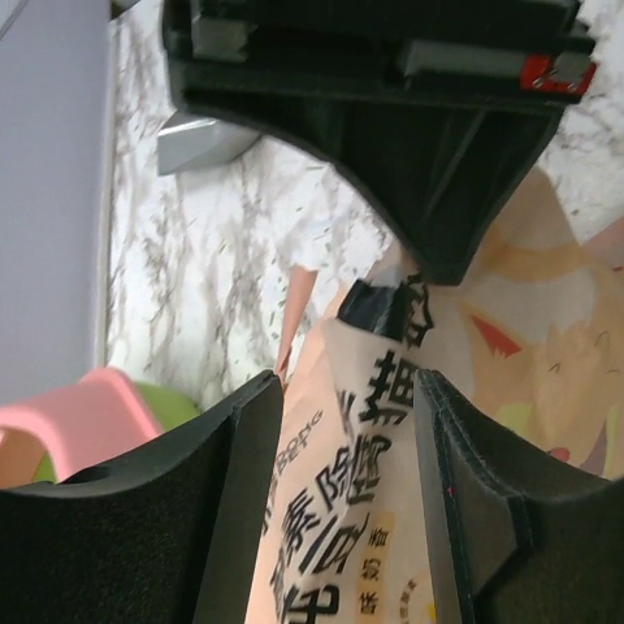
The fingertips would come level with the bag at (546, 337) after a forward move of 4.9 centimetres.
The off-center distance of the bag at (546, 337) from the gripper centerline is 8.1 centimetres right.
